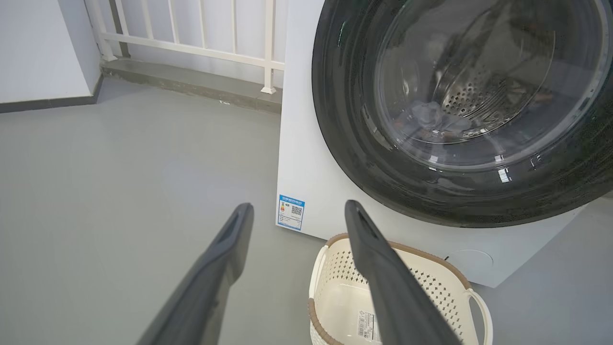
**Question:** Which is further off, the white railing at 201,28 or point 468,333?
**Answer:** the white railing at 201,28

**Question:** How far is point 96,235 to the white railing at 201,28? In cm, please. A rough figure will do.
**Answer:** 91 cm

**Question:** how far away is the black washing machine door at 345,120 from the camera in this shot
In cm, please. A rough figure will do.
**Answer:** 37 cm

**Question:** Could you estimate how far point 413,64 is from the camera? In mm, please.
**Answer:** 366 mm

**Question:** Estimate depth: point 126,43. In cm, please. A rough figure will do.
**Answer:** 119 cm

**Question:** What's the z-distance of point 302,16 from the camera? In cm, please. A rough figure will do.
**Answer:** 33 cm

